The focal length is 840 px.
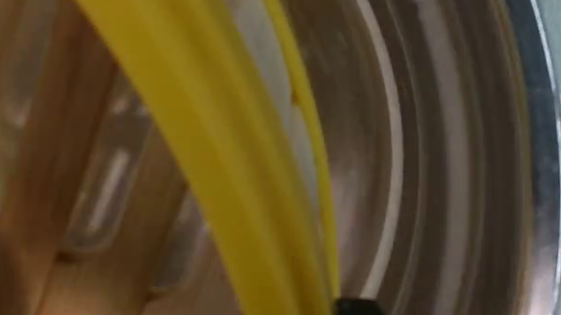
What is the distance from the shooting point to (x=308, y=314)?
0.257 ft

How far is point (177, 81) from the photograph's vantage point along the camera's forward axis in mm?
66

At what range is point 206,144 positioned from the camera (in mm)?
69

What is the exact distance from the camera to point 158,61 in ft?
0.214

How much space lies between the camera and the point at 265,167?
0.073 m

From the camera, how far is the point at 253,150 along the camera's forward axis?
0.234 feet

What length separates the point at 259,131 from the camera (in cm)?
7.2

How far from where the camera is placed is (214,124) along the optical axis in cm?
6.9
